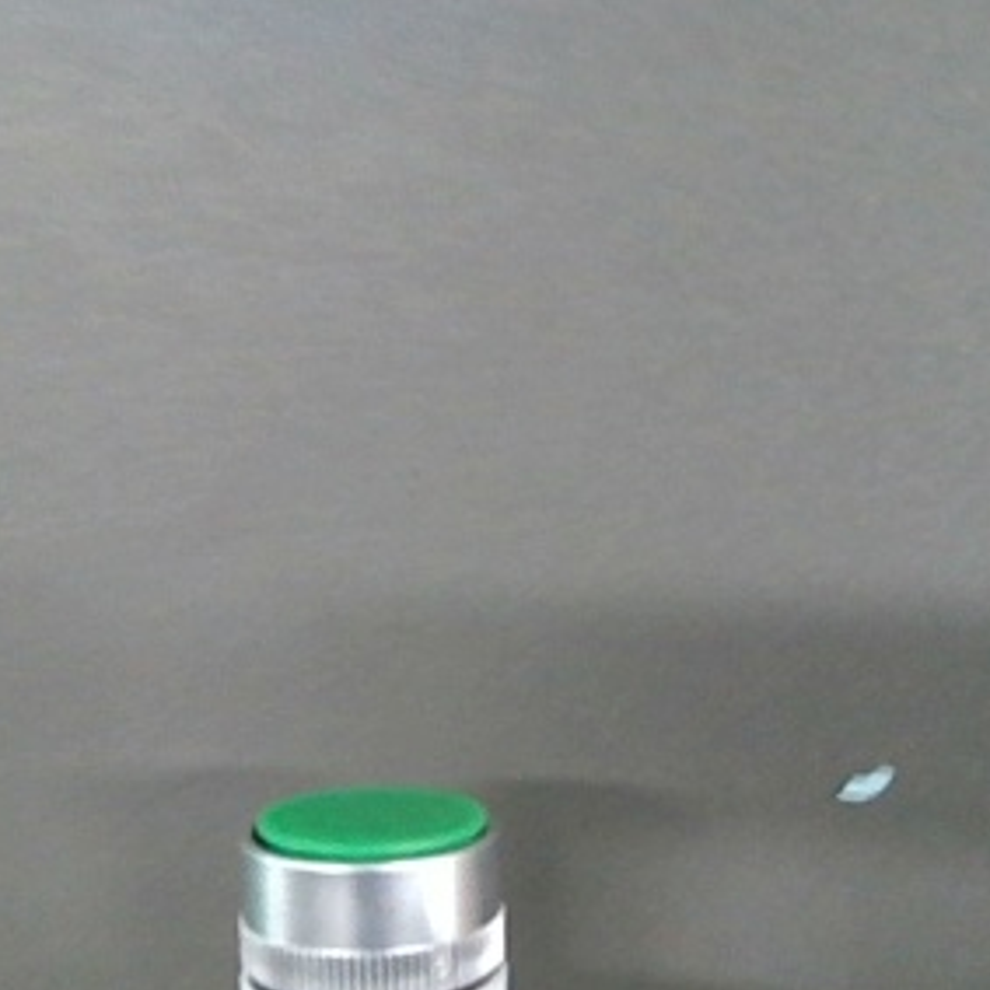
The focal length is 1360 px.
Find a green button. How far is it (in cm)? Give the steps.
Location: (372, 823)
Edges: (257, 825), (488, 825)
Span in the image = 488 - 257 = 231 px
Real span ≈ 2.5 cm
Distance from the camera = focal length × real span / span in the image = 1360 × 2.5 / 231 = 14.7 cm
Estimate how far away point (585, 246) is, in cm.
17.0
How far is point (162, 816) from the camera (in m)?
0.188
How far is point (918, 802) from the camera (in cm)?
18.3
